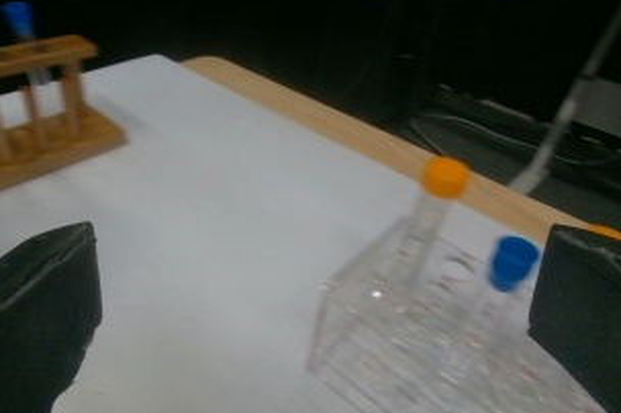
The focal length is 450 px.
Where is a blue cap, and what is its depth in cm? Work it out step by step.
Pixel: (513, 256)
Edges: (498, 289), (523, 240)
Apparent span = sqrt((523 - 498)^2 + (289 - 240)^2) = 55 px
True span ≈ 2.2 cm
Depth = focal length * true span / apparent span = 450 * 2.2 / 55 = 18.0 cm
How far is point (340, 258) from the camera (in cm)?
32.8
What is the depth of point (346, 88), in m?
1.587
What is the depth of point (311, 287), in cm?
30.4
